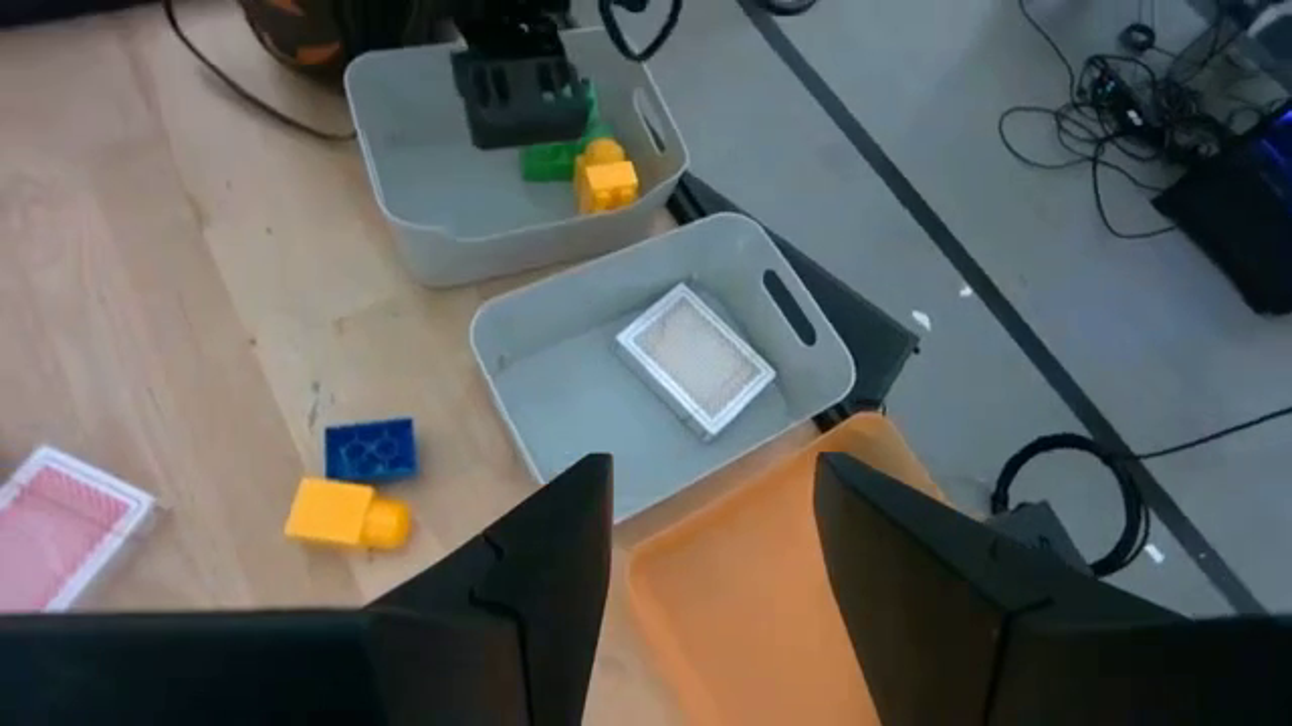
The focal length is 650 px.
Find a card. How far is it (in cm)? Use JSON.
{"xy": [73, 513], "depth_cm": 32.8}
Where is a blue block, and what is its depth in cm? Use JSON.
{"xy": [370, 450], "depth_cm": 36.9}
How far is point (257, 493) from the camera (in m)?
0.365
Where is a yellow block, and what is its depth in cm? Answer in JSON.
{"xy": [344, 515], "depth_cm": 34.0}
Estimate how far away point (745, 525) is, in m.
0.408
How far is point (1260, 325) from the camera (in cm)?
180.8
